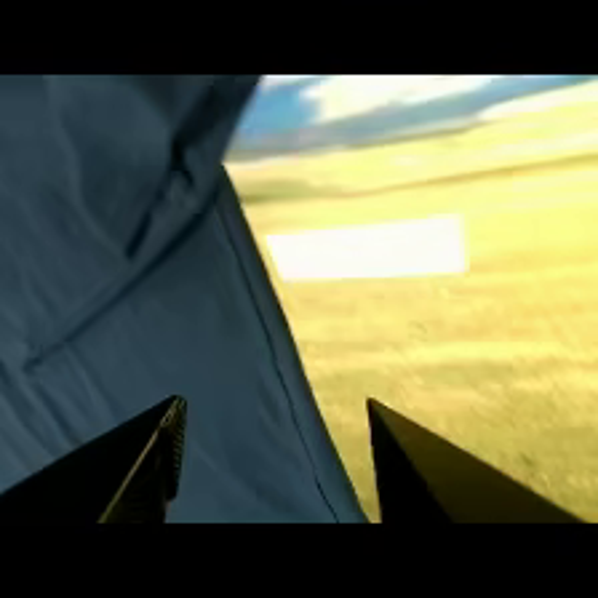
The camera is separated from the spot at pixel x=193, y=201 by 12.3in.
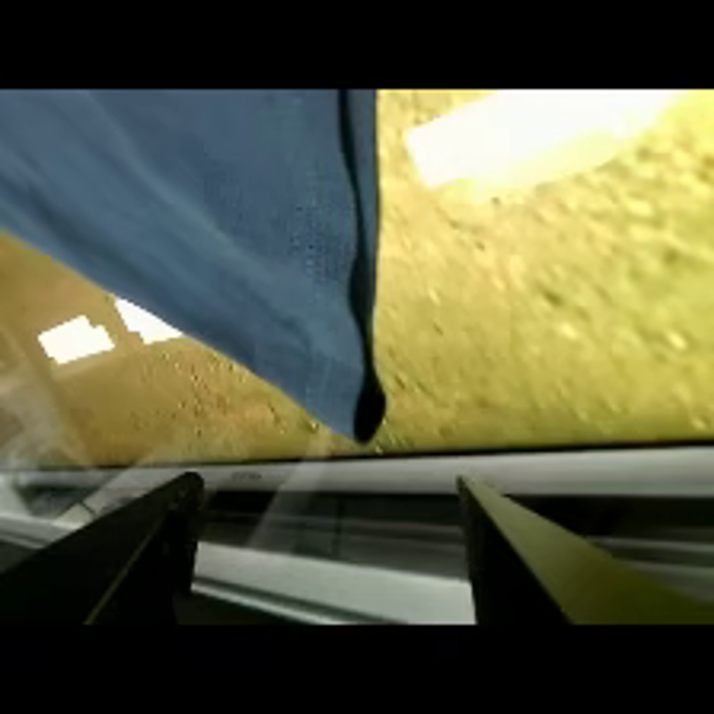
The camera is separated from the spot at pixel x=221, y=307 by 10.2in.
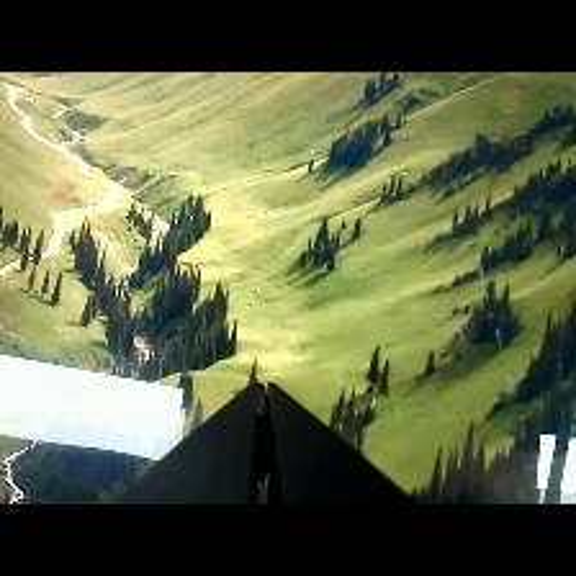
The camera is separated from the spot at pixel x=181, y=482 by 4.2in.
